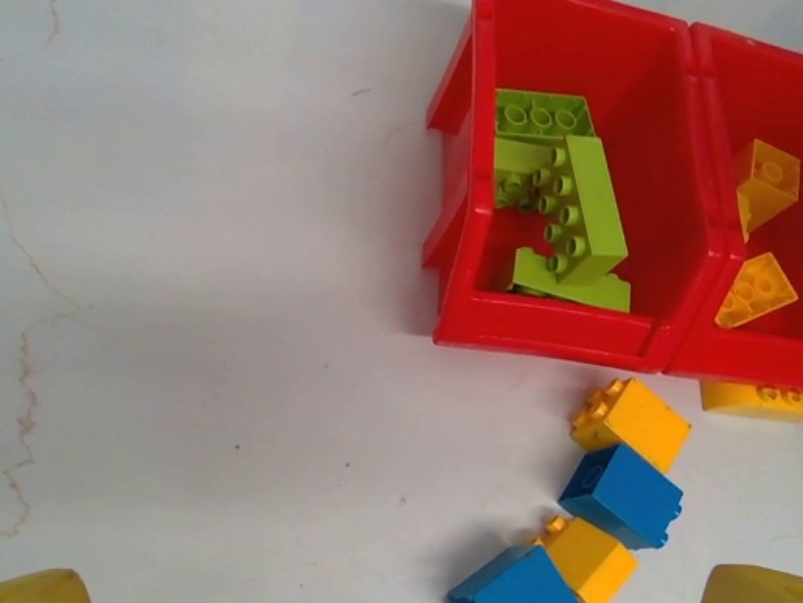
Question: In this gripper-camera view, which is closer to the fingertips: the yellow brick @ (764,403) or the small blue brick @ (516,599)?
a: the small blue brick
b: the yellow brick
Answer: a

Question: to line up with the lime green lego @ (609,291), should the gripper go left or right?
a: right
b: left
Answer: a

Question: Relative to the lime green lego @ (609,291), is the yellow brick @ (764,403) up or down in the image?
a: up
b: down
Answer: b

